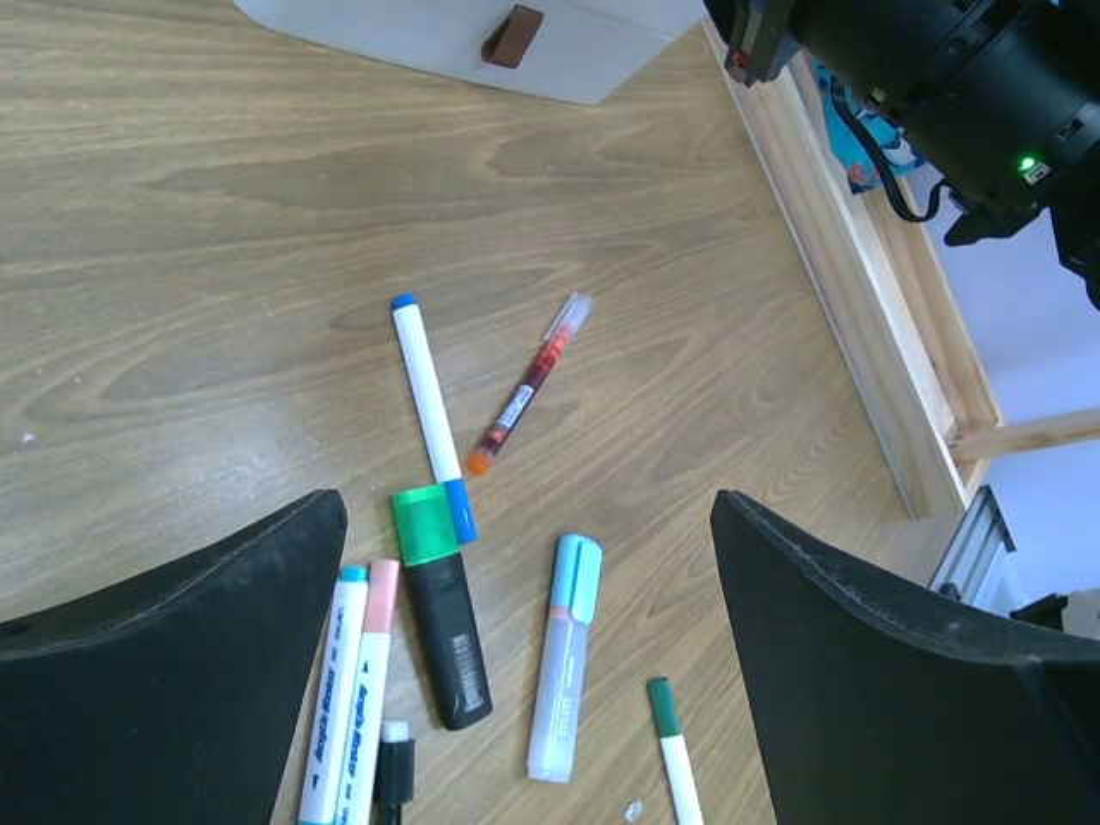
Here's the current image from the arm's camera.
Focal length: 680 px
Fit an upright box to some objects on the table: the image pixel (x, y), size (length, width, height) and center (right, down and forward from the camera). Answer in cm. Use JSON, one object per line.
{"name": "black marker", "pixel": [435, 573], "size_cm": [10.3, 2.3, 1.6], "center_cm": [-5.0, 8.6, 29.7]}
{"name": "black marker green cap", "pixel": [425, 523], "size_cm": [3.2, 2.3, 1.7], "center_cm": [-5.8, 5.1, 30.2]}

